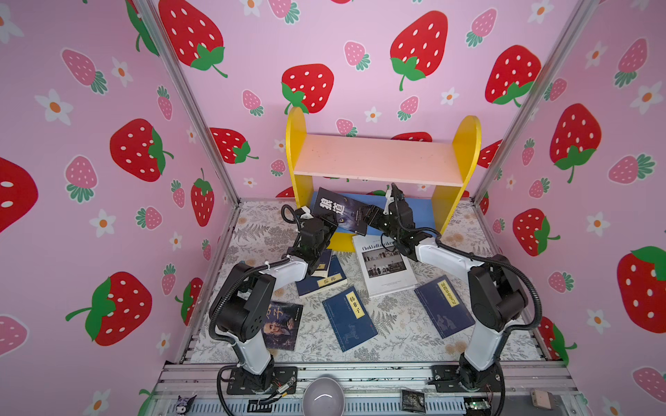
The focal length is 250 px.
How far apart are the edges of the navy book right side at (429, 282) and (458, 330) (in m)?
0.181
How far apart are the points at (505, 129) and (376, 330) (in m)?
0.921
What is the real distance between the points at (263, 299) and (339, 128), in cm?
74.8
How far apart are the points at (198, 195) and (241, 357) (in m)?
0.662
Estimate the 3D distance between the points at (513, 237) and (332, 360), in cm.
82.7
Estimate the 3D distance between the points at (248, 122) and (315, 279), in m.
0.645
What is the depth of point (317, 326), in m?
0.860
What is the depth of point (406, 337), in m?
0.836
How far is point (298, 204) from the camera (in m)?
0.856
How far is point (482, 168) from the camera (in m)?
1.139
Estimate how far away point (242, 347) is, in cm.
54.7
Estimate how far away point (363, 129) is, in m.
1.005
